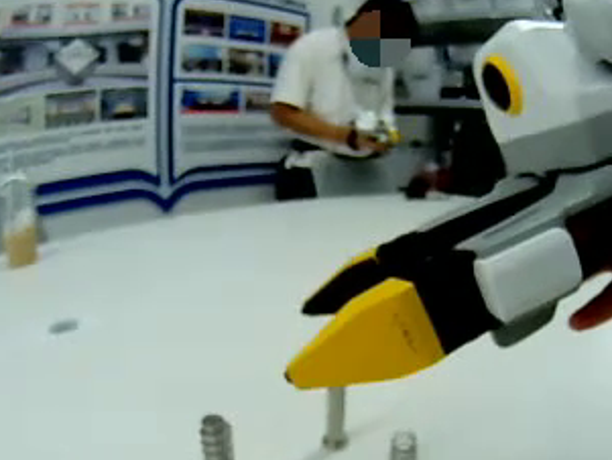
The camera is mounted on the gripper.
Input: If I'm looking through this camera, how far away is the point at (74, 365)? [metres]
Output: about 0.34 m
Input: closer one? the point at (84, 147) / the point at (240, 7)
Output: the point at (84, 147)
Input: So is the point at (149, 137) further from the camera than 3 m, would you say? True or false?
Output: false
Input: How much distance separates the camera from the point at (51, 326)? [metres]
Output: about 0.43 m
